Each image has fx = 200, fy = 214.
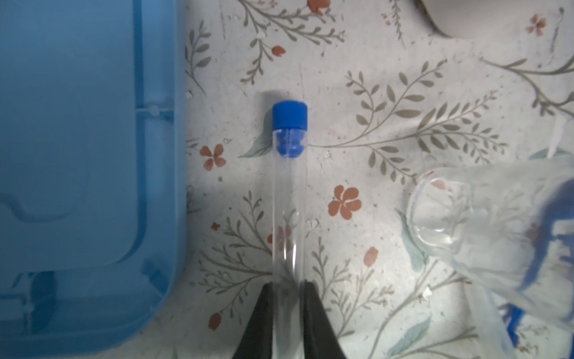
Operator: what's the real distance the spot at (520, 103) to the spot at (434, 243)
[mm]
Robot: 82 millimetres or so.
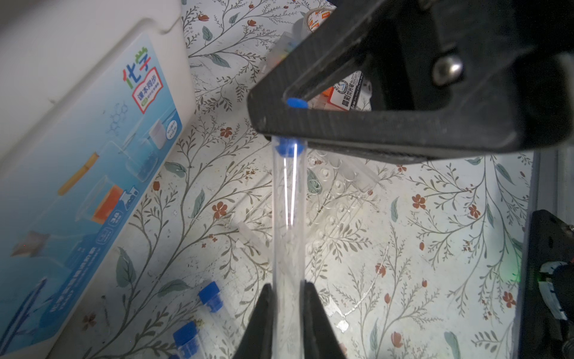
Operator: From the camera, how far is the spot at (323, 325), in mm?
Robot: It's roughly 64 millimetres from the lens.
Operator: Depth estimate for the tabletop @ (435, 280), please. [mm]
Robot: 217 millimetres, roughly.
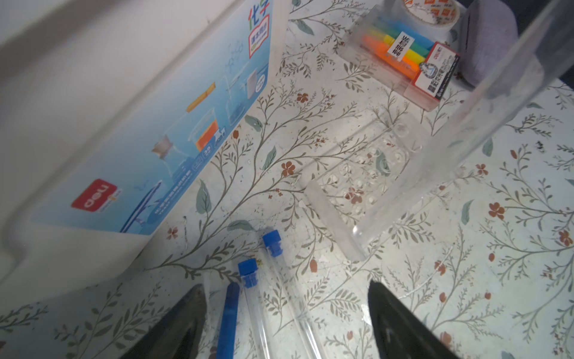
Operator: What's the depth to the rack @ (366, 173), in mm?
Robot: Around 223 millimetres.
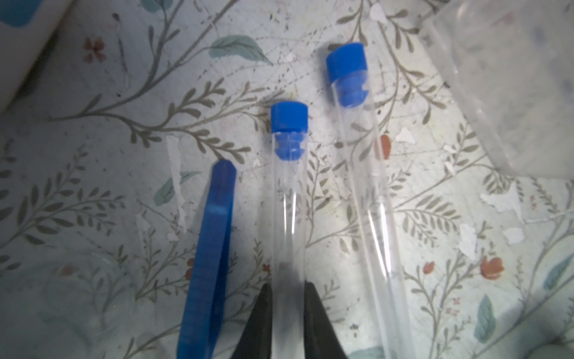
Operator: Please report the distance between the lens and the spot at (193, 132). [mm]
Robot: It's about 91 millimetres away.
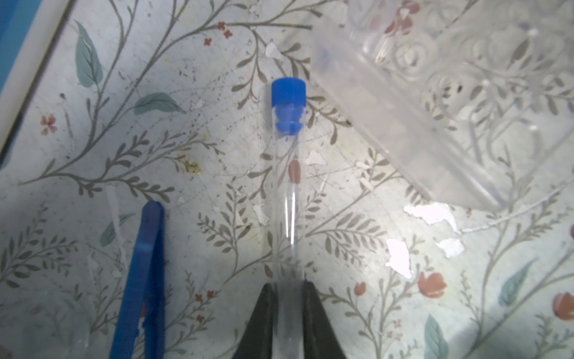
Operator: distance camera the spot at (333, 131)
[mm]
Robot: About 96 millimetres.
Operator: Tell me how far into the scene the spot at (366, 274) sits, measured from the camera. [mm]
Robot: 96 millimetres.
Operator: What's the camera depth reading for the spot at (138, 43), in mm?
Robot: Around 103 millimetres.
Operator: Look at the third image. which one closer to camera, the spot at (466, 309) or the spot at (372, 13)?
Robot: The spot at (466, 309) is nearer the lens.
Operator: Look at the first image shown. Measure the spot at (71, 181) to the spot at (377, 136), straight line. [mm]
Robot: roughly 143 millimetres
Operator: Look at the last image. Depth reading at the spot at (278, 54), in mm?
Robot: Roughly 98 millimetres from the viewpoint.
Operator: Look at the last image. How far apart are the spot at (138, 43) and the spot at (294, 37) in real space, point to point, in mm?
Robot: Looks like 80 millimetres.
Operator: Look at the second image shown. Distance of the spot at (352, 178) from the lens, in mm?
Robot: The camera is 247 millimetres from the spot at (352, 178).
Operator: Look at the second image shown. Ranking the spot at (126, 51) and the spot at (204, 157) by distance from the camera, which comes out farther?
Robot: It's the spot at (204, 157).
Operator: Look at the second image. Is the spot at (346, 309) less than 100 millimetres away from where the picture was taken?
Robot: no
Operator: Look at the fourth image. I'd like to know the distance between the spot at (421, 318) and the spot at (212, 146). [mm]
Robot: About 130 millimetres.
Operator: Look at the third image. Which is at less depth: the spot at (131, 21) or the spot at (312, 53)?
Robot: The spot at (131, 21) is closest.
